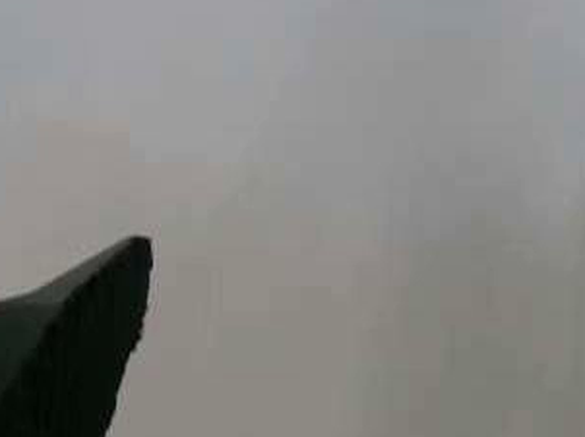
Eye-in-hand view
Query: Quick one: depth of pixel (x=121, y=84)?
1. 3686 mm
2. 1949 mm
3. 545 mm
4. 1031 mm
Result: 3.
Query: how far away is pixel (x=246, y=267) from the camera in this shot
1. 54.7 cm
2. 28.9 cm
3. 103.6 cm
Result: 1.
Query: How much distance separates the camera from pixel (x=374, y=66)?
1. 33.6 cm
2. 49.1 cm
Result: 2.
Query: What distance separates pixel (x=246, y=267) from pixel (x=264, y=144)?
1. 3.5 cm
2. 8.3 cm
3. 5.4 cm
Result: 2.
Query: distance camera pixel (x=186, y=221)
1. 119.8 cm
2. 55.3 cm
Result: 2.
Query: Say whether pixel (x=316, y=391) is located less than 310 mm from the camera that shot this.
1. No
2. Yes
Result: 1.
